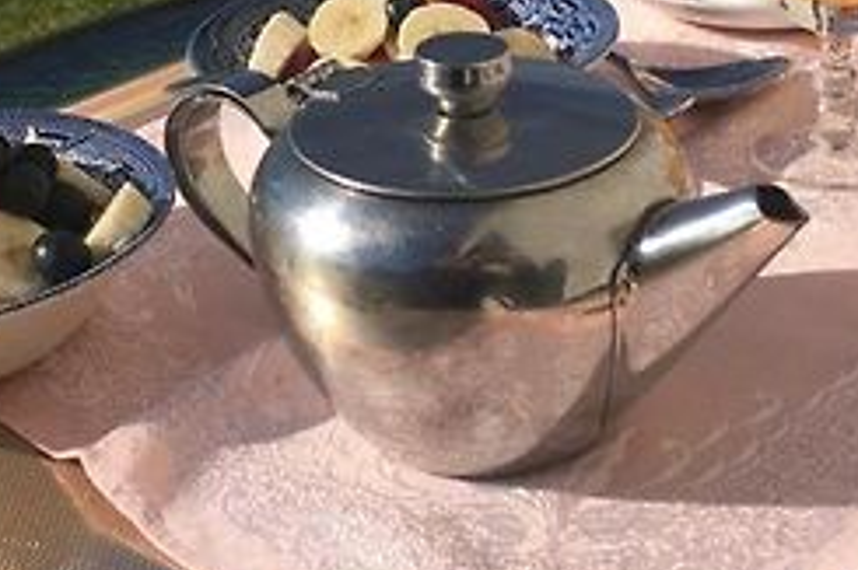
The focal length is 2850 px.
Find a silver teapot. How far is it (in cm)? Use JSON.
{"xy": [474, 246], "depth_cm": 83.4}
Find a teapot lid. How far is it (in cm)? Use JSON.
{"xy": [464, 124], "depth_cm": 86.4}
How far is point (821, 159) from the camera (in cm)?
107.2
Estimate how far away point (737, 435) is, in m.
0.894
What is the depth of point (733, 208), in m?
0.843
